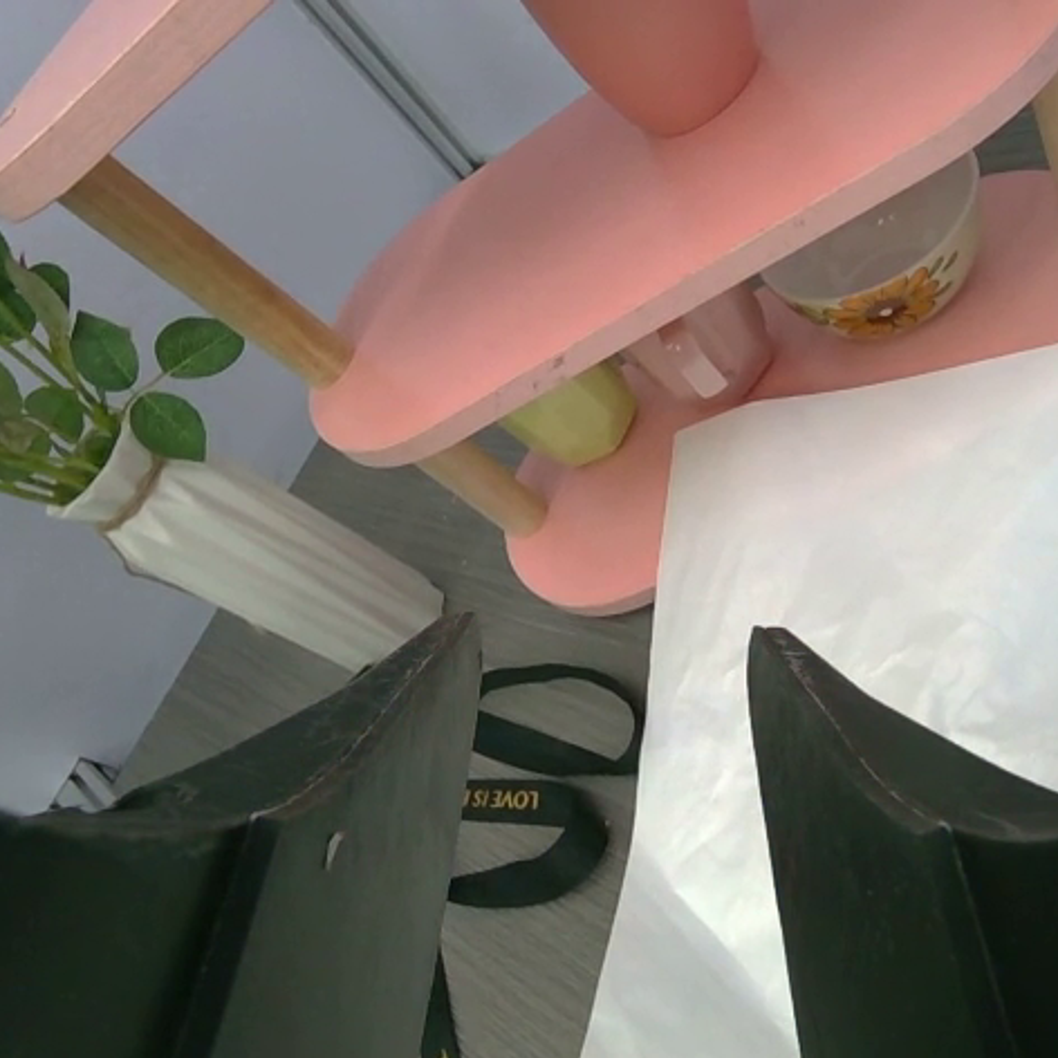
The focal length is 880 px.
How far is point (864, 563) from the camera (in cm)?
42.7
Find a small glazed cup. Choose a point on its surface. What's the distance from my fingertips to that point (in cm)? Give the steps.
Where the fingertips would meet: pixel (609, 643), depth ≈ 14.9 cm
Small glazed cup: pixel (888, 270), depth ≈ 40.8 cm
Ahead = object depth − fingertip depth = 40.8 − 14.9 = 25.9 cm
Right of the fingertips ≈ 12.5 cm
Down from the fingertips ≈ -14.3 cm
Straight-line distance = √(ahead² + right² + down²) = √(25.9² + 12.5² + (-14.3)²) = 32.1 cm
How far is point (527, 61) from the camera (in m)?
0.80
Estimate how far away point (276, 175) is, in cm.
83.9
